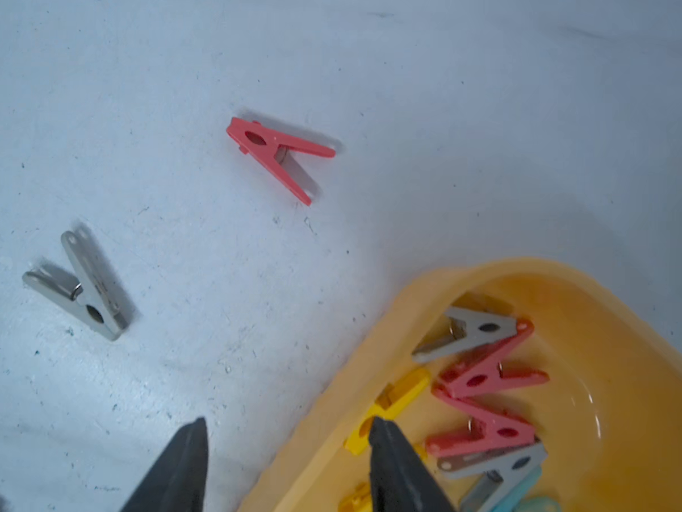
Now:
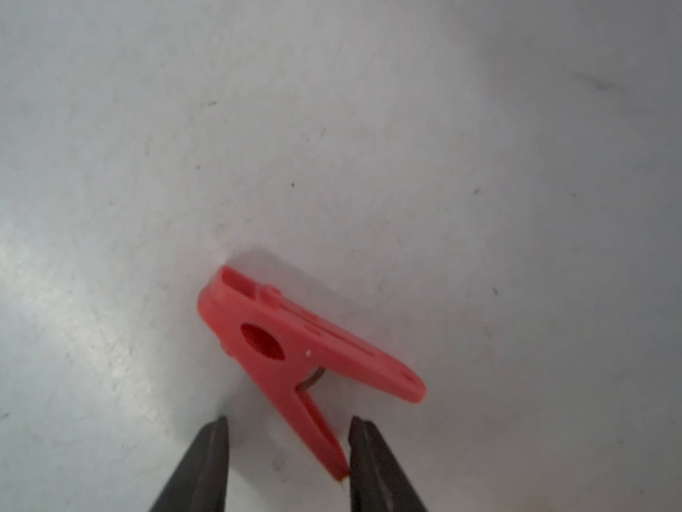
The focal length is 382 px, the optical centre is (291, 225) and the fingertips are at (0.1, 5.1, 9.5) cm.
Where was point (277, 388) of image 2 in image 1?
[265, 158]
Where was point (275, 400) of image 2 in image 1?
[265, 164]
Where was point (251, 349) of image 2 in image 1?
[250, 142]
